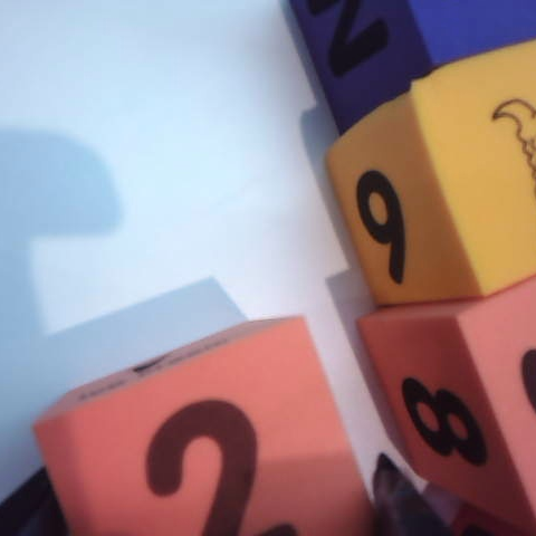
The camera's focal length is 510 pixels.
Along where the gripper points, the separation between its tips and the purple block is 2.9 inches.
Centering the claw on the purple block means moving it 1.3 inches right and 2.6 inches up.
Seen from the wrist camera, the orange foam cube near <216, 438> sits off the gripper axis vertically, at 0.4 inches up.
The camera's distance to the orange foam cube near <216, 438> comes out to 3.5 inches.
